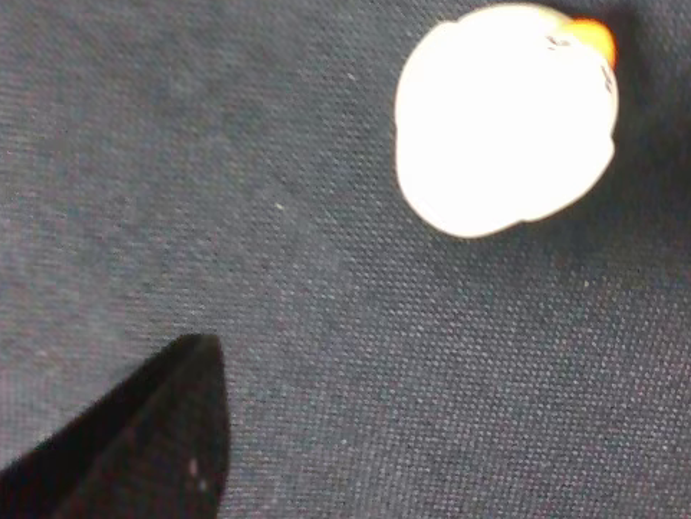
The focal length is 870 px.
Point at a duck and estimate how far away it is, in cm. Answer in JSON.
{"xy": [504, 117], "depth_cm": 15.9}
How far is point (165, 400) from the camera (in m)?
0.10
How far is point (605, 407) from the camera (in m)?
0.22
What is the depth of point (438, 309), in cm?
21.0
